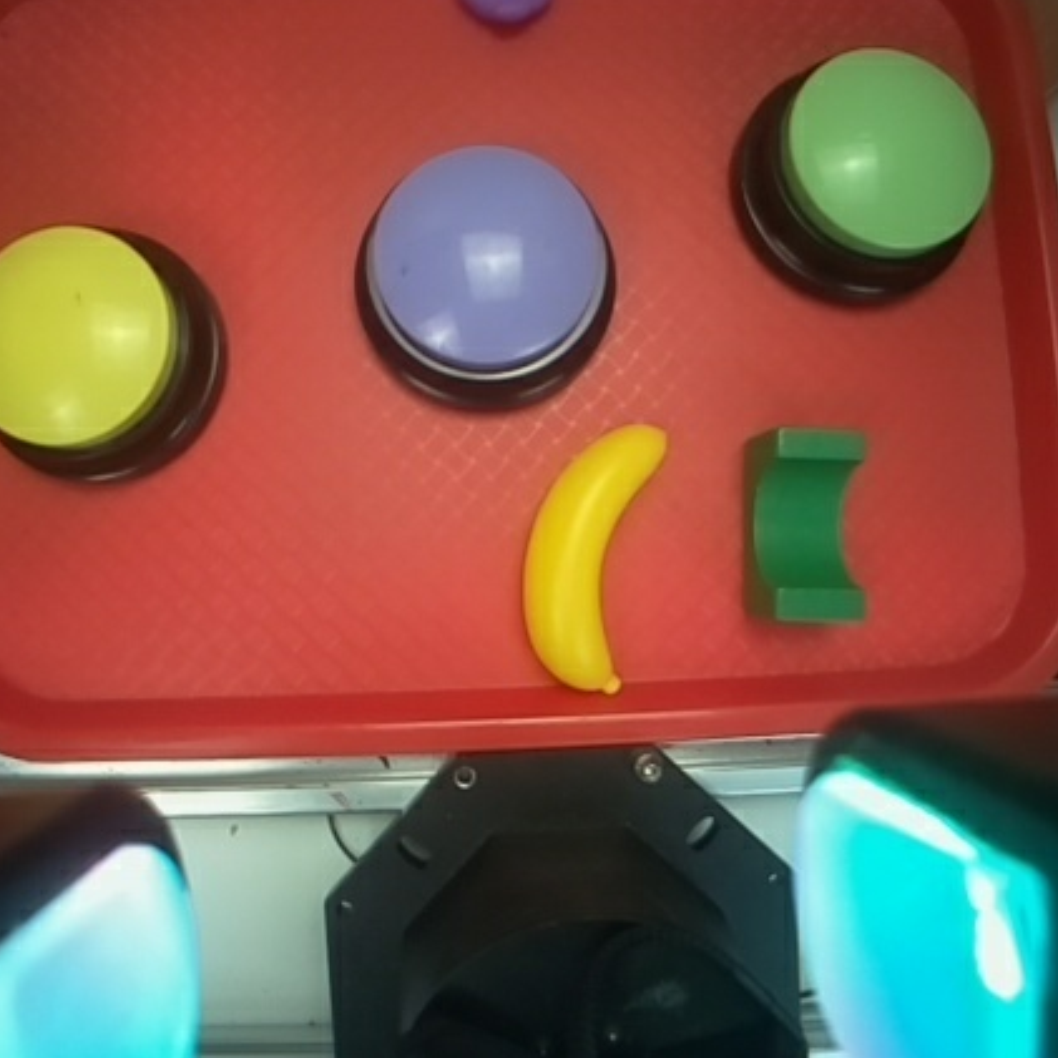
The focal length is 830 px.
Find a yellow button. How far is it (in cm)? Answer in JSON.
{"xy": [66, 338], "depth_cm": 24.8}
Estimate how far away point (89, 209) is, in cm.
28.8
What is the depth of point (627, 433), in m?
0.278
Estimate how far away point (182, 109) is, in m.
0.291
